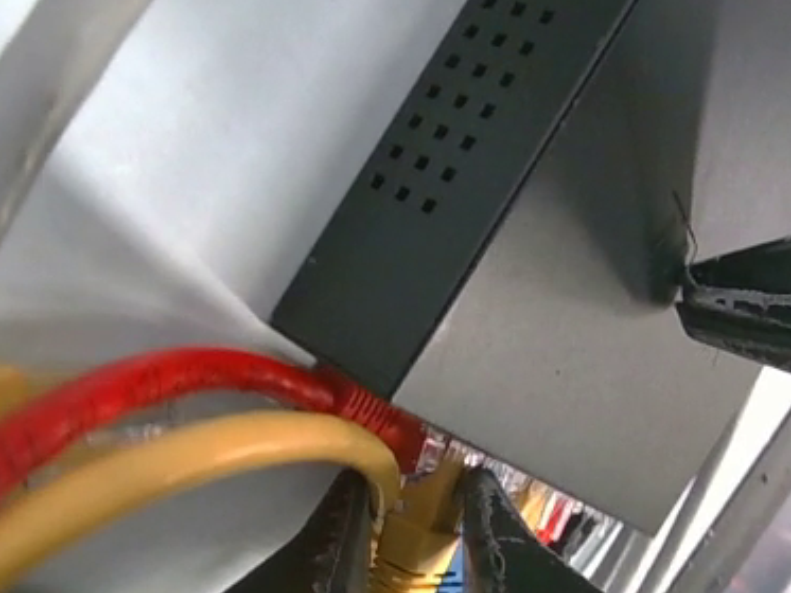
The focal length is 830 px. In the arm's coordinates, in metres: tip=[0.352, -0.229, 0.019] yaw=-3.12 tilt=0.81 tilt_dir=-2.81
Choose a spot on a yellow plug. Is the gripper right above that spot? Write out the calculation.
Yellow plug: pixel (414, 579)
Spot straight below the gripper: (376, 459)
Offset right in the image ≈ -0.011 m (measured parallel to the ground, though from here the point appears right of the landing spot)
Offset up in the image ≈ -0.006 m
Image right, in the arm's axes = (cos(yaw), sin(yaw)) = (cos(-3.12), sin(-3.12)) = (-1.000, -0.022)
Image up, in the arm's axes = (-sin(yaw), cos(yaw)) = (0.022, -1.000)
Move = offset right * image right + offset up * image up = -0.011 * (-1.000, -0.022) + (-0.006) * (0.022, -1.000) = (0.011, 0.006) m
New position = tip + move = (0.352, -0.229) + (0.011, 0.006) = (0.363, -0.223) m
Length of the move = sqrt(0.011^2 + 0.006^2) = 0.013 m
Lined up (within 0.02 m)? 0.013 < 0.02, so yes
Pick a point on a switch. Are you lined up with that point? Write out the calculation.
Switch: pixel (590, 191)
Spot straight below the gripper: (376, 459)
Offset right in the image ≈ 0.022 m
Offset up in the image ≈ 0.055 m
Image right, in the arm's axes = (cos(yaw), sin(yaw)) = (cos(-3.12), sin(-3.12)) = (-1.000, -0.022)
Image up, in the arm's axes = (-sin(yaw), cos(yaw)) = (0.022, -1.000)
Move = offset right * image right + offset up * image up = 0.022 * (-1.000, -0.022) + 0.055 * (0.022, -1.000) = (-0.021, -0.055) m
New position = tip + move = (0.352, -0.229) + (-0.021, -0.055) = (0.331, -0.284) m
Length of the move = sqrt((-0.021)^2 + (-0.055)^2) = 0.059 m
Lined up (within 0.02 m)? 0.059 >= 0.02, so no
